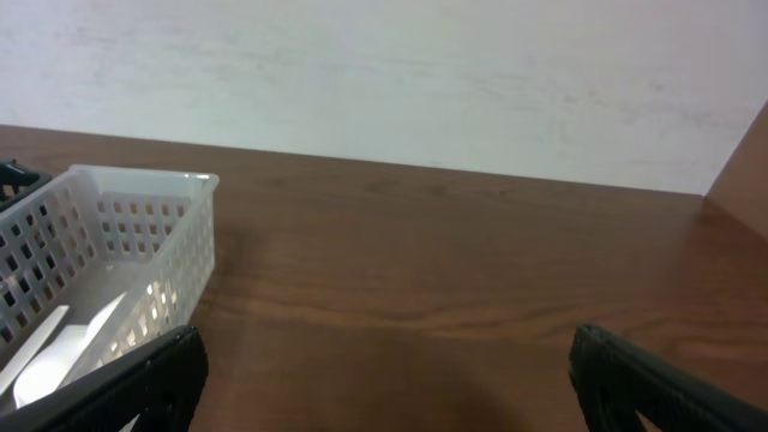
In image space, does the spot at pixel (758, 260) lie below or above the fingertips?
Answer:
The spot at pixel (758, 260) appears above the fingertips in the photo.
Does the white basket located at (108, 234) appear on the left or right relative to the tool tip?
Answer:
Relative to the gripper, the white basket located at (108, 234) is on the left.
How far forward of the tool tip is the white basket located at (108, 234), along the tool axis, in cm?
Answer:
The along-axis distance from the fingertips to the white basket located at (108, 234) works out to 23.1 cm.
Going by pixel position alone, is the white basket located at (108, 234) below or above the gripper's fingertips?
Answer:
In the frame, the white basket located at (108, 234) is above the gripper's fingertips.
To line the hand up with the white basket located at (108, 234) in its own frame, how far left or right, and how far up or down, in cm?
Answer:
The sideways and vertical offset from the gripper's axis to the white basket located at (108, 234) is 24.4 cm left and 8.8 cm down.
